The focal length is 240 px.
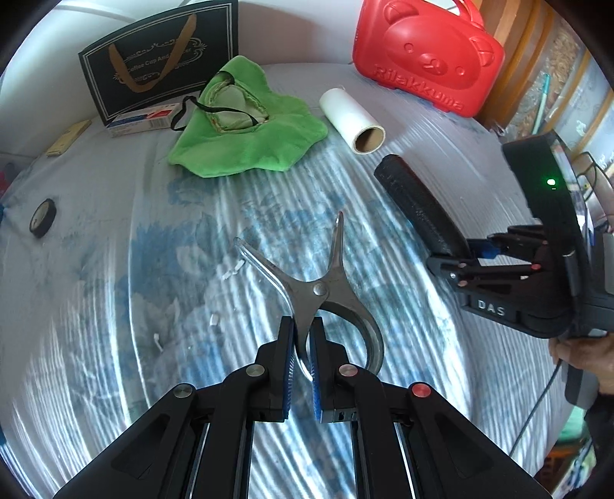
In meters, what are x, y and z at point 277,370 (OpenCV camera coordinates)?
(-0.010, 0.040, 0.081)

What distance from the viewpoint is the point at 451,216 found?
23.1cm

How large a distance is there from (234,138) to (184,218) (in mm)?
95

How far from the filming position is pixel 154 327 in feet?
0.51

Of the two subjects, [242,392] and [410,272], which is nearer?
[242,392]

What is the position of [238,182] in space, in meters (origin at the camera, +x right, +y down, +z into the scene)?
(-0.064, -0.079, 0.219)

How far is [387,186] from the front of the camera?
20.8cm

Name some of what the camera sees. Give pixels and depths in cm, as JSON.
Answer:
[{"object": "blue-and-white cloth", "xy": [115, 292], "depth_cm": 16.0}, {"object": "metal scissors", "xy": [313, 285], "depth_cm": 13.6}]

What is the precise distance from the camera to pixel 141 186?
0.21 m

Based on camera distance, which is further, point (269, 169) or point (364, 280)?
point (269, 169)

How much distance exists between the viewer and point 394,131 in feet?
0.96

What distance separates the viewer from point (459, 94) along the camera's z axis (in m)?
0.30

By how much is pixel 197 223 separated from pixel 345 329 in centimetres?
15.4

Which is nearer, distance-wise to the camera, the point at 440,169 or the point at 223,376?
the point at 223,376

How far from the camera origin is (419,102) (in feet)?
1.21

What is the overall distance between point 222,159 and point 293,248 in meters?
0.11

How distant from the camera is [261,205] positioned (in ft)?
0.69
